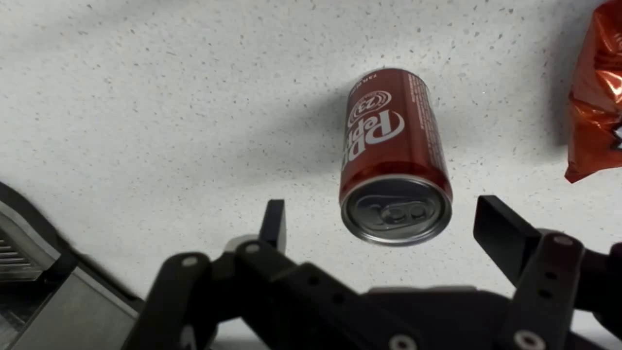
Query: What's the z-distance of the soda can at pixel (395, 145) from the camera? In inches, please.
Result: Roughly 6.8in
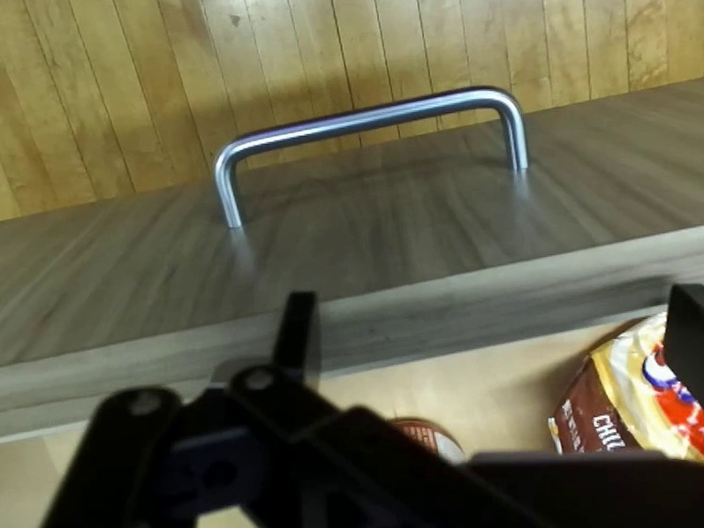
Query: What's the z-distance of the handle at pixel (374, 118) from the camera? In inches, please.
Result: Roughly 8.5in
